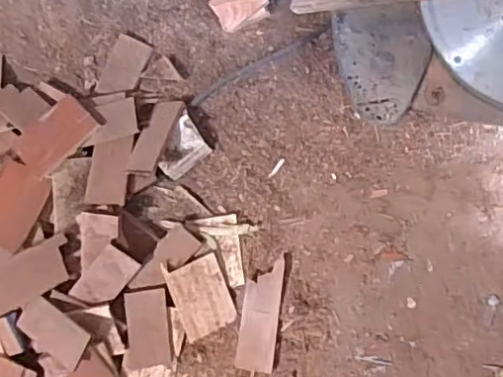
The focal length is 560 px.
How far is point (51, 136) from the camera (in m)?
0.524
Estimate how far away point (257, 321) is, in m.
0.521
